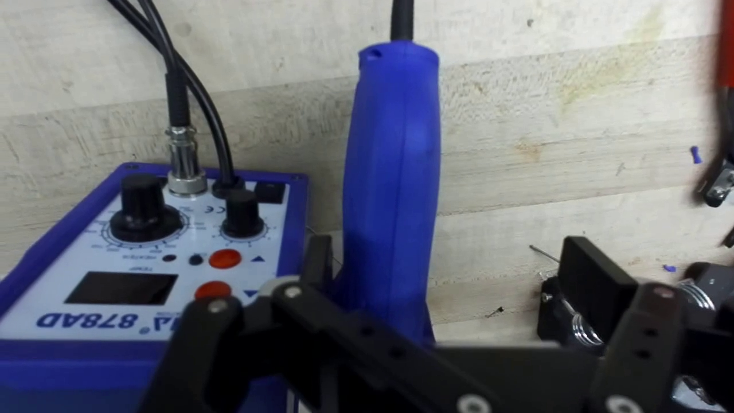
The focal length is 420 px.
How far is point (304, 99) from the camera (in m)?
0.227
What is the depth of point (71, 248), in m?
0.162
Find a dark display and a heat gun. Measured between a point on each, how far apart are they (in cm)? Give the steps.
Dark display: pixel (122, 287), depth: about 14.7 cm
Heat gun: pixel (393, 171), depth: about 14.9 cm
Difference in the image plane: about 10.4 cm
Depth difference = 14.9 - 14.7 = 0.2 cm
Total distance = sqrt(difference in the image plane^2 + depth difference^2) = sqrt(10.4^2 + 0.2^2) = 10.4 cm
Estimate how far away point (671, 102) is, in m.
0.245
